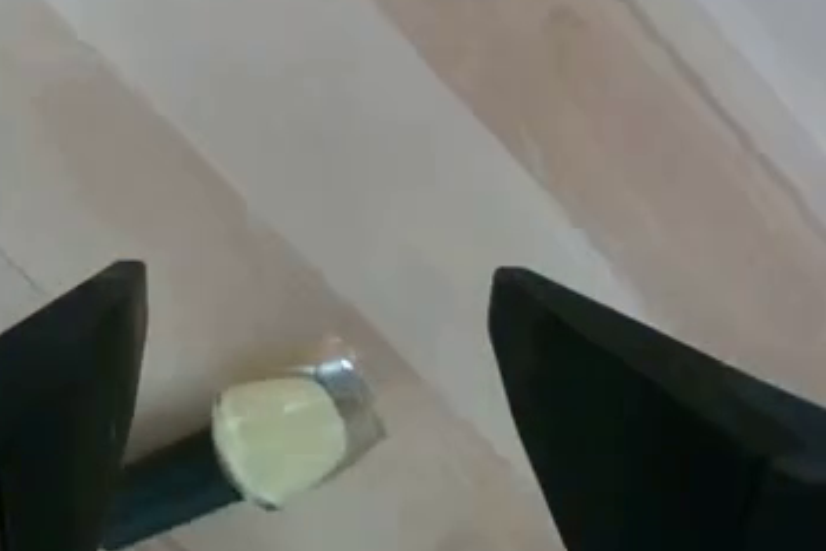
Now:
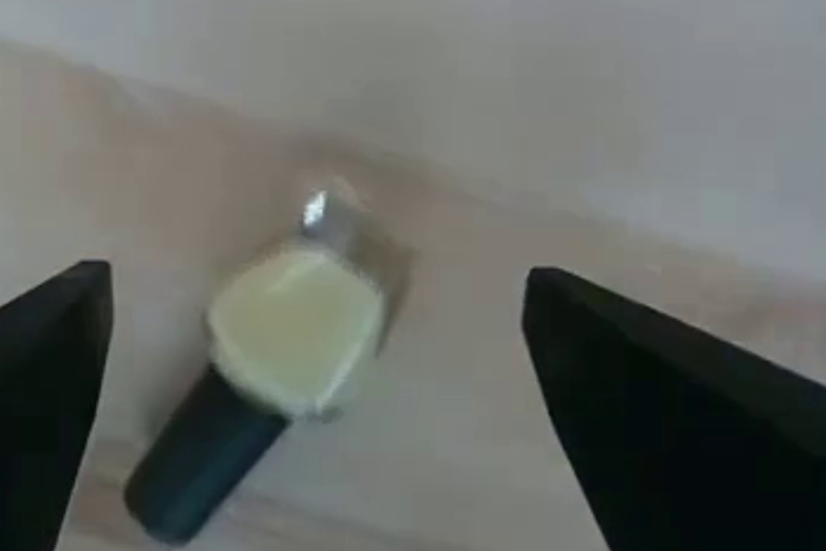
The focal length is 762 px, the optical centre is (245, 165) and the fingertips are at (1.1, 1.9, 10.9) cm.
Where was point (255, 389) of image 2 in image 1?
[232, 468]
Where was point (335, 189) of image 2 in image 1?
[343, 352]
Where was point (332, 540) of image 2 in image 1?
out of view
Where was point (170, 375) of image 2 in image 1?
[162, 423]
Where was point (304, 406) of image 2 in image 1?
[256, 494]
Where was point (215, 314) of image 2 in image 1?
[231, 404]
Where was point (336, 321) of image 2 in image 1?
[311, 448]
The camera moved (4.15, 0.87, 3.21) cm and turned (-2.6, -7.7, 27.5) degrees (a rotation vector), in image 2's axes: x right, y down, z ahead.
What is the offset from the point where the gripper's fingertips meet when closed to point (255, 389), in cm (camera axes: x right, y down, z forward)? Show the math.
In image 1: (232, 468)
Lens distortion: small
Corrected for the turn = (232, 468) rotated by (2.6, 7.7, -27.5) degrees = (465, 383)
Disparity in x = 465 - 255 = 210 px
Pixels from centre = 465 - 245 = 220 px
Depth = (focal length · move right - pixels from centre · move ahead) / disparity = (762 · 4.15 - 220 · 3.21) / 210 = (3162.3 - 706.2) / 210 = 2456.1 / 210 = 11.7 cm
Right of the camera = (x - centre x) · depth / focal length = (255 - 245) · 11.7 / 762 = 0.2 cm
Down from the camera = (y - centre y) · depth / focal length = (389 - 165) · 11.7 / 762 = 3.4 cm
From the fingertips = (right, down, depth) - fingertips = (0.2, 3.4, 11.7) - (1.1, 1.9, 10.9) = (-0.9, 1.5, 0.8) cm
Would the fingertips close on that exact spot? maybe
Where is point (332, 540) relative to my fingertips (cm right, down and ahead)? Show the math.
In image 1: out of view, so can't triangulate
Depth ≈ 13.7 cm
Right of the camera = (x - centre x) · depth / focal length = (332 - 245) · 13.7 / 762 = 1.6 cm
Down from the camera = (y - centre y) · depth / focal length = (540 - 165) · 13.7 / 762 = 6.7 cm
From the fingertips = (right, down, depth) - fingertips = (1.6, 6.7, 13.7) - (1.1, 1.9, 10.9) = (0.5, 4.8, 2.8) cm
Would the fingertips close on that exact spot? no
